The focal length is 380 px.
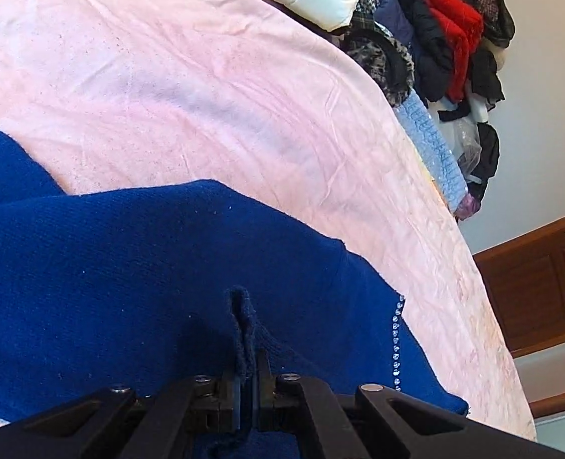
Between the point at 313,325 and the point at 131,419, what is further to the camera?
the point at 313,325

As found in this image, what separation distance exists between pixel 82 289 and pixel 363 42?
1.849ft

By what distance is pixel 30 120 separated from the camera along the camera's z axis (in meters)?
0.143

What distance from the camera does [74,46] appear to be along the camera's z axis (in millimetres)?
176

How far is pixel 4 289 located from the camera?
0.334 feet

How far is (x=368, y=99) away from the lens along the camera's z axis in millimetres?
466

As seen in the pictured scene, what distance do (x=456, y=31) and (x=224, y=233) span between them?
147.9cm

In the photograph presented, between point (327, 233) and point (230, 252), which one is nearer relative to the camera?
point (230, 252)

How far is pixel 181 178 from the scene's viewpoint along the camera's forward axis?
0.189m

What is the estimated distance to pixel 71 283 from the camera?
0.122 metres

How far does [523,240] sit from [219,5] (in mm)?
2273

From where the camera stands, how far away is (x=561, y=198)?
1.787 metres

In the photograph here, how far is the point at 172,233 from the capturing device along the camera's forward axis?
0.162 m

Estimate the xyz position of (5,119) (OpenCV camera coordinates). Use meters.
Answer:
(-0.128, -0.057, 0.137)

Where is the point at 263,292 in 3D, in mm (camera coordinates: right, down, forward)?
(-10, 34, 200)

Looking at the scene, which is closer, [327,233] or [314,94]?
[327,233]

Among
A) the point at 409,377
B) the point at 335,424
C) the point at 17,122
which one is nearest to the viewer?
the point at 335,424

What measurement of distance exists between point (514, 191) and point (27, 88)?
92.09 inches

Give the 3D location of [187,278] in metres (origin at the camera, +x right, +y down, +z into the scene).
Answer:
(-0.042, 0.022, 0.162)

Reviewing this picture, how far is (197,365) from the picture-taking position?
0.148m

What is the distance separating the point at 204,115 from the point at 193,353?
0.479 feet

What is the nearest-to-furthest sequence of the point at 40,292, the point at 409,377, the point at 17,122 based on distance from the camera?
the point at 40,292 < the point at 17,122 < the point at 409,377

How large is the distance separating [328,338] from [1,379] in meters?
0.182
